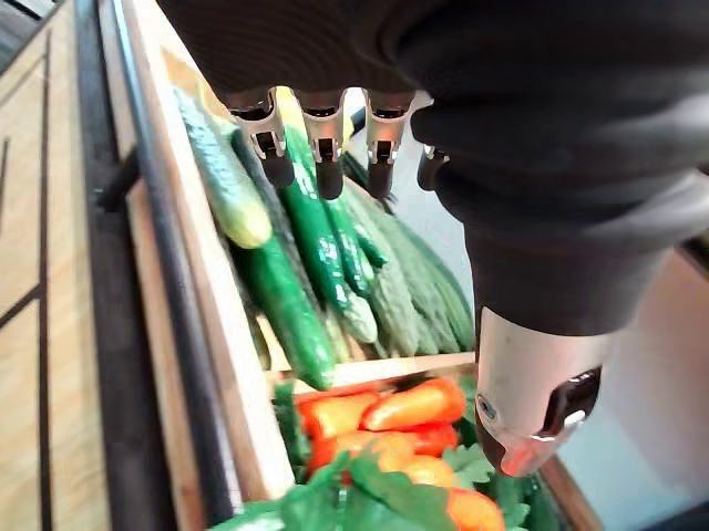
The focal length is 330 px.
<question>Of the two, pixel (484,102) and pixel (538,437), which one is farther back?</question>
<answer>Pixel (538,437) sits farther back.</answer>
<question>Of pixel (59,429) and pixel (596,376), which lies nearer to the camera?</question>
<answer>Pixel (596,376) is nearer the lens.</answer>
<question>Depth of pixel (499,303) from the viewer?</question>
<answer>Close to 77 mm.</answer>
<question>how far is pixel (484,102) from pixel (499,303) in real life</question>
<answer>The distance is about 42 mm.</answer>
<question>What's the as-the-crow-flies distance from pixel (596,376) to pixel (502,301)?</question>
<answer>Close to 30 mm.</answer>
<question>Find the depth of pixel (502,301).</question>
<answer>76 mm, roughly.</answer>
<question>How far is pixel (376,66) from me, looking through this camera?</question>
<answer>Depth: 76 mm.</answer>
